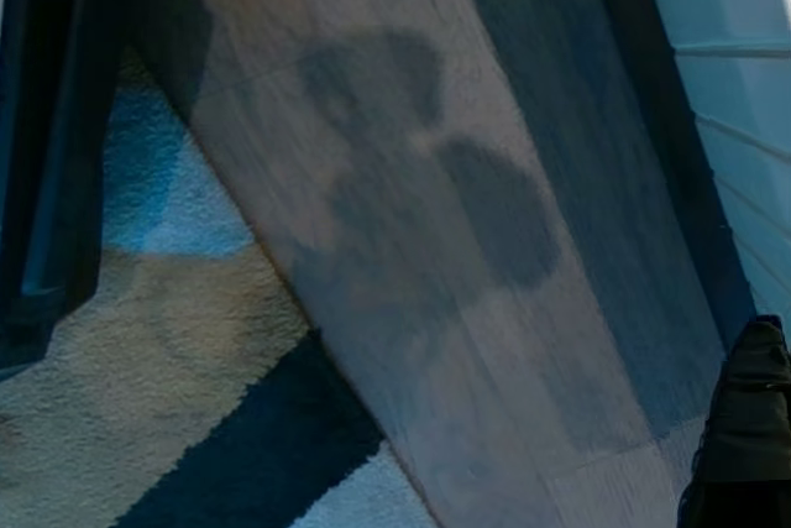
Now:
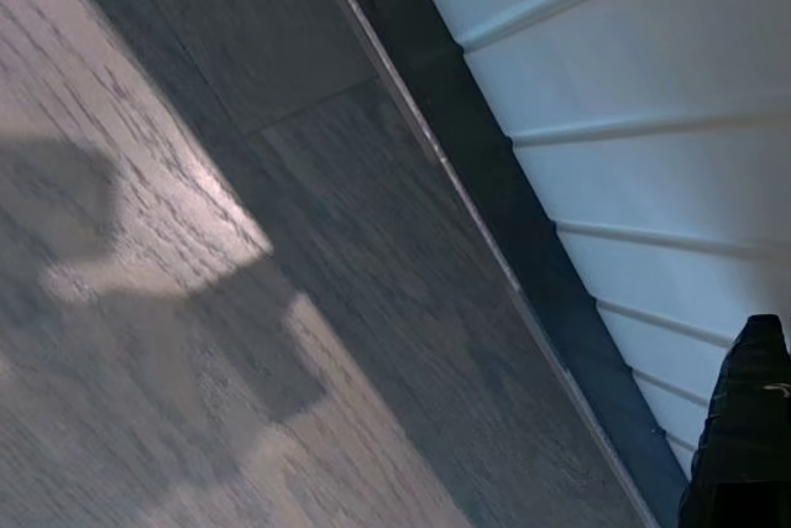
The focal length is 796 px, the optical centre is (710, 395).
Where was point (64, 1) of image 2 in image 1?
out of view
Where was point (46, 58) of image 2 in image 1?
out of view
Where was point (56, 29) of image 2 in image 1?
out of view
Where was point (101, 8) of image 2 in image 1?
out of view
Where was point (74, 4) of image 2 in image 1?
out of view
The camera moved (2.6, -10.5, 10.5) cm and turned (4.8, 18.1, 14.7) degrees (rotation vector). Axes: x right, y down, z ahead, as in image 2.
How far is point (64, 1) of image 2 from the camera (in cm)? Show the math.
Same point in image 1: out of view, so can't triangulate
Depth by eye ≈ 34.3 cm
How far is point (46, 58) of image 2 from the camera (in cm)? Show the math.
Same point in image 1: out of view, so can't triangulate
Depth by eye ≈ 34.4 cm
